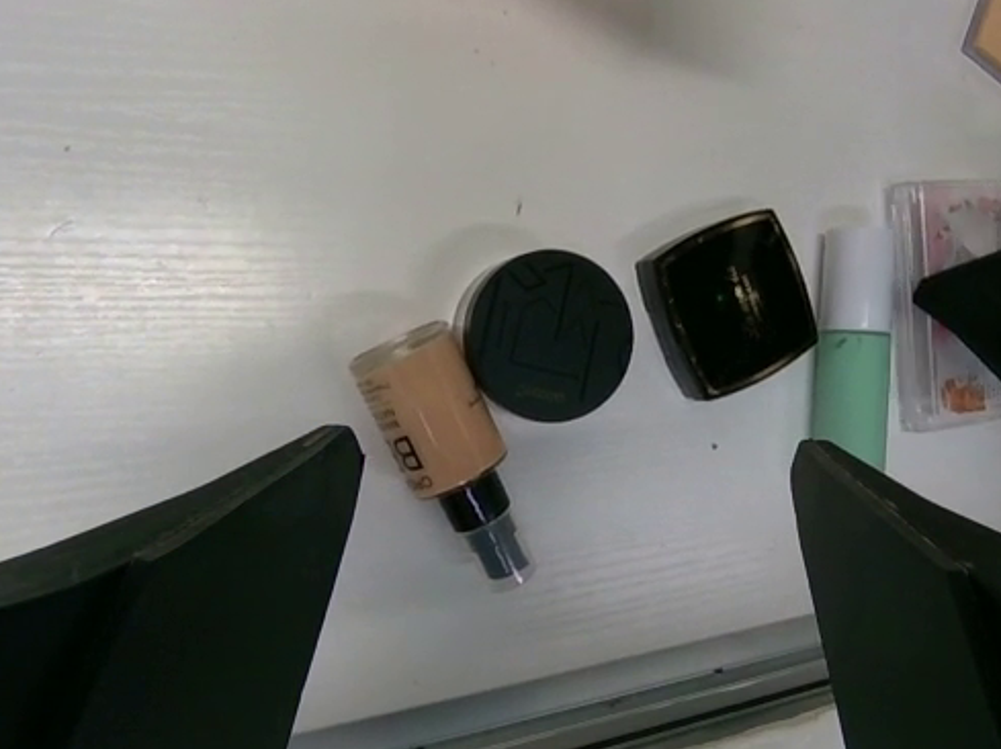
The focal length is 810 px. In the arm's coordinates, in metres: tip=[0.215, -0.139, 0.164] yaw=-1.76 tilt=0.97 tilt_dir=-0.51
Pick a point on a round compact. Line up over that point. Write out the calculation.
Round compact: pixel (547, 320)
Spot straight below the gripper: (426, 414)
Error right in the image: about 0.043 m
Error up in the image: about 0.032 m
Image right, in the arm's axes = (cos(yaw), sin(yaw)) = (cos(-1.76), sin(-1.76)) = (-0.188, -0.982)
Image up, in the arm's axes = (-sin(yaw), cos(yaw)) = (0.982, -0.188)
Move = error right * image right + error up * image up = 0.043 * (-0.188, -0.982) + 0.032 * (0.982, -0.188) = (0.023, -0.048) m
New position = tip + move = (0.215, -0.139) + (0.023, -0.048) = (0.238, -0.187) m
Length of the move = sqrt(0.023^2 + (-0.048)^2) = 0.053 m
Lined up to begin with (within 0.02 m)? 0.053 >= 0.02, so no
